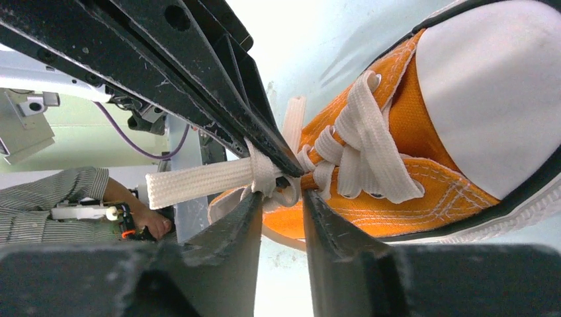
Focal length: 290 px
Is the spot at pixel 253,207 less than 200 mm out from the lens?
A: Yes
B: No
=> A
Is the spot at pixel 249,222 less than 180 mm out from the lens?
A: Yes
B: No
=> A
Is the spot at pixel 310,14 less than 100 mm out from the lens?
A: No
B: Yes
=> A
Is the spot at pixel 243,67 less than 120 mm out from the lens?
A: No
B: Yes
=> A
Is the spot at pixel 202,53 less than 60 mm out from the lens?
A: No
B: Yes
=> A
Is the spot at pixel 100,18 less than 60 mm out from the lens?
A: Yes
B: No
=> B
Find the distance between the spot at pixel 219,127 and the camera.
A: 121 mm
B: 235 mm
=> A
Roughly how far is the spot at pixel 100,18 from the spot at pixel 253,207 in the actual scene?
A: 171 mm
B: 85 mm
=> B
